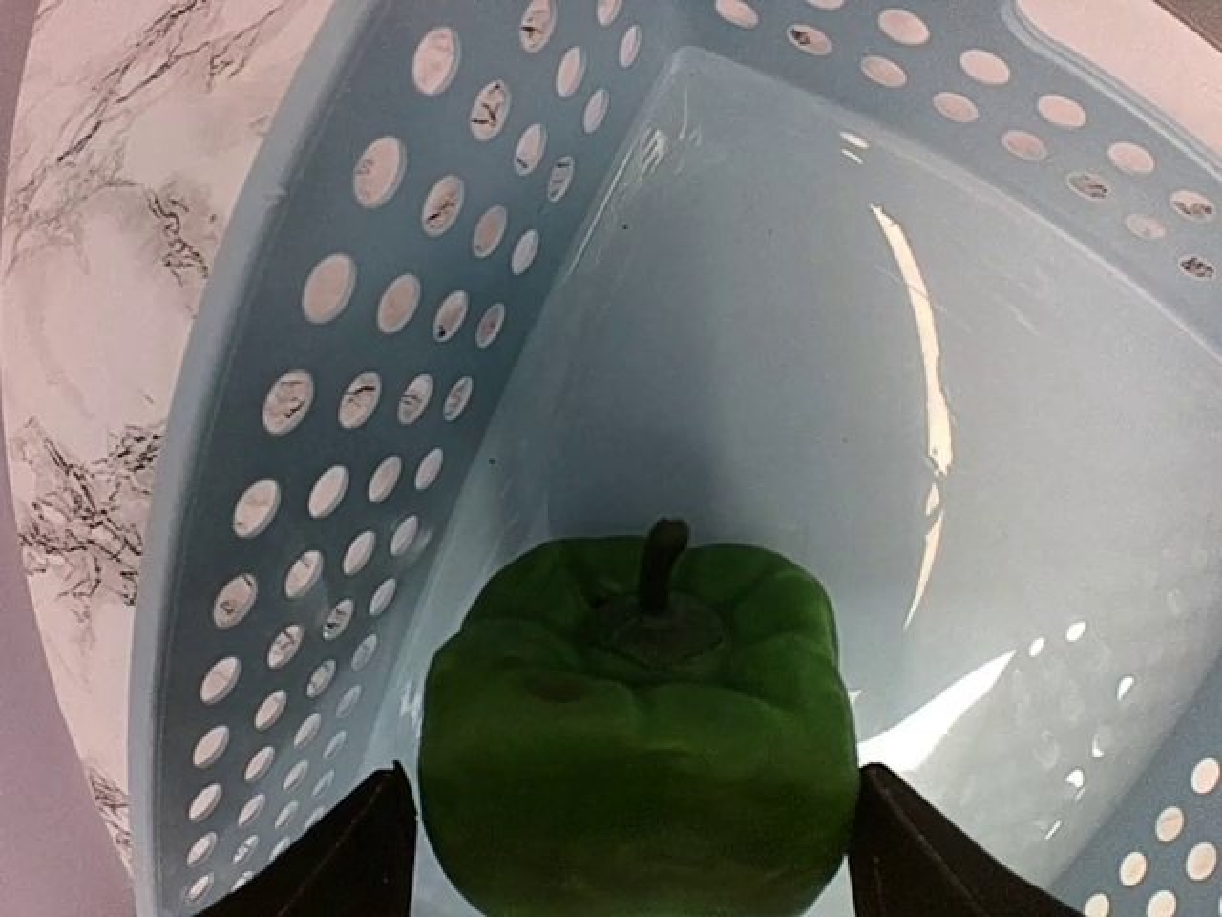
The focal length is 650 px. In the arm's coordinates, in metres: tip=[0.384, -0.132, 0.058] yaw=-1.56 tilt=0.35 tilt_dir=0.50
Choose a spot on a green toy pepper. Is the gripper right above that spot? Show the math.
Green toy pepper: at (638, 749)
Where the gripper would land: (629, 807)
Offset right in the image ≈ 0.004 m
Offset up in the image ≈ 0.021 m
Image right, in the arm's axes = (cos(yaw), sin(yaw)) = (cos(-1.56), sin(-1.56)) = (0.011, -1.000)
Image up, in the arm's axes = (-sin(yaw), cos(yaw)) = (1.000, 0.011)
Move = offset right × image right + offset up × image up = 0.004 × (0.011, -1.000) + 0.021 × (1.000, 0.011) = (0.021, -0.004) m
Target = tip + move = (0.384, -0.132) + (0.021, -0.004) = (0.405, -0.136) m
Length of the move = √(0.021² + (-0.004)²) = 0.021 m
Lined up (within 0.02 m)? 0.021 ≥ 0.02, so no
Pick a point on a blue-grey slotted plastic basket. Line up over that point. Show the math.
Blue-grey slotted plastic basket: at (837, 281)
Where the gripper would land: (629, 807)
Offset right in the image ≈ 0.036 m
Offset up in the image ≈ 0.087 m
Image right, in the arm's axes = (cos(yaw), sin(yaw)) = (cos(-1.56), sin(-1.56)) = (0.011, -1.000)
Image up, in the arm's axes = (-sin(yaw), cos(yaw)) = (1.000, 0.011)
Move = offset right × image right + offset up × image up = 0.036 × (0.011, -1.000) + 0.087 × (1.000, 0.011) = (0.087, -0.035) m
Target = tip + move = (0.384, -0.132) + (0.087, -0.035) = (0.471, -0.167) m
Length of the move = √(0.087² + (-0.035)²) = 0.094 m
Lined up already (within 0.02 m)? 0.094 ≥ 0.02, so no
